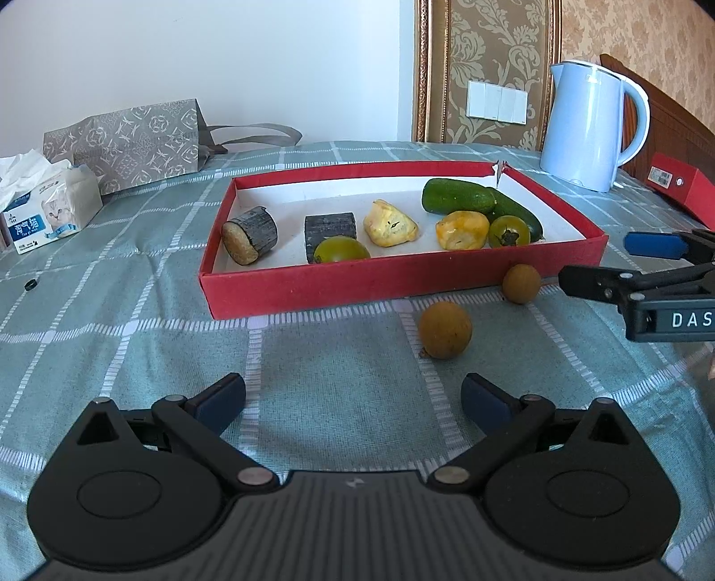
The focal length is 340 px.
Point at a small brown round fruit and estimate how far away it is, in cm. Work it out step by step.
Pixel: (445, 323)
Endpoints: (435, 303), (455, 356)
Size in pixels = sqrt((455 - 435)^2 + (356 - 303)^2) = 57 px
Physical size ≈ 2.9 cm
Depth = focal length * physical size / size in pixels = 340 * 2.9 / 57 = 17.3 cm
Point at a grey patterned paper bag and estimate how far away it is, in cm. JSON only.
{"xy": [137, 146], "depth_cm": 39.0}
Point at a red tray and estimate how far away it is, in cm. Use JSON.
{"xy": [262, 291], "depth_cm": 18.5}
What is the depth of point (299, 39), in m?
0.574
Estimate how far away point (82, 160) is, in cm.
35.0
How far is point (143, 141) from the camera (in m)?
0.391
